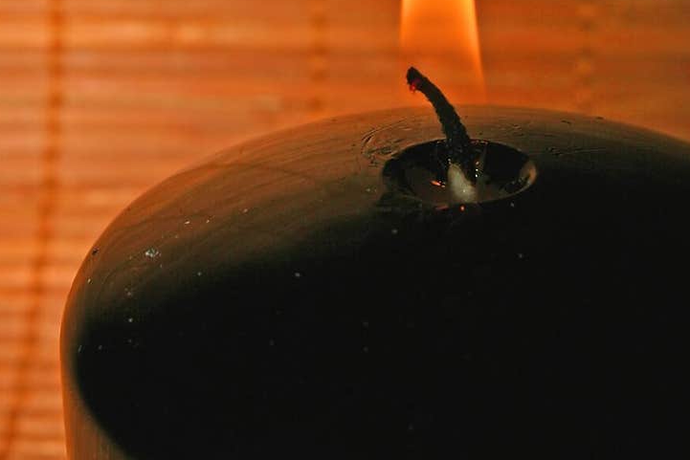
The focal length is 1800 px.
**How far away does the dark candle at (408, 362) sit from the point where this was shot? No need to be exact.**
14 centimeters

